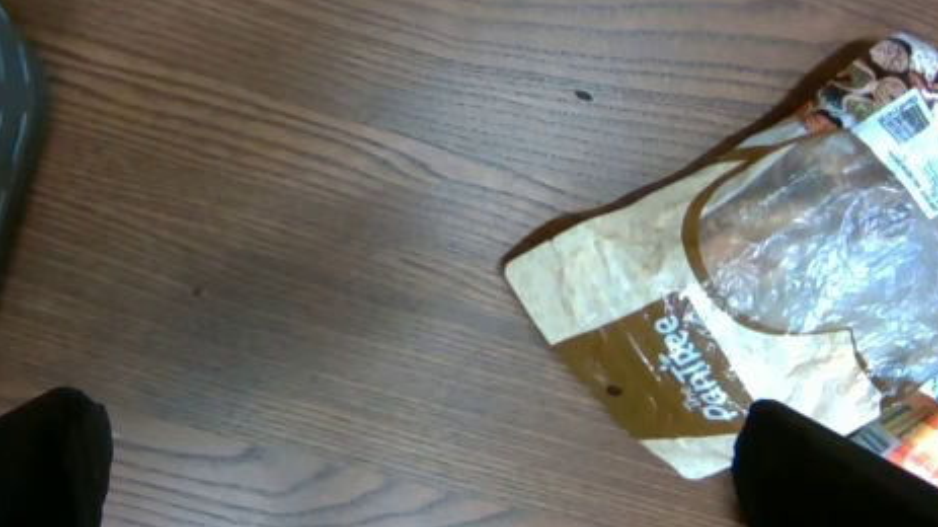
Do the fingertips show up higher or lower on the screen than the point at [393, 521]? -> higher
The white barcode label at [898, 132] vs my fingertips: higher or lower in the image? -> higher
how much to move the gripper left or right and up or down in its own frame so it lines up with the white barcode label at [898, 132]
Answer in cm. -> right by 21.1 cm, down by 2.8 cm
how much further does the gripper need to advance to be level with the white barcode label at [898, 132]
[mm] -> 199 mm
